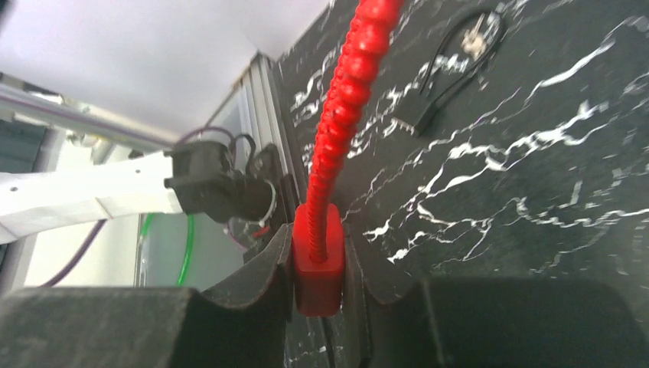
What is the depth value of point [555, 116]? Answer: 25.6 cm
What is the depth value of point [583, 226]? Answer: 22.7 cm
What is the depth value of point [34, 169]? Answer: 206.6 cm
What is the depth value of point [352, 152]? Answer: 40.2 cm
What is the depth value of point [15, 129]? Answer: 211.2 cm
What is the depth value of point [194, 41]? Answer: 58.5 cm
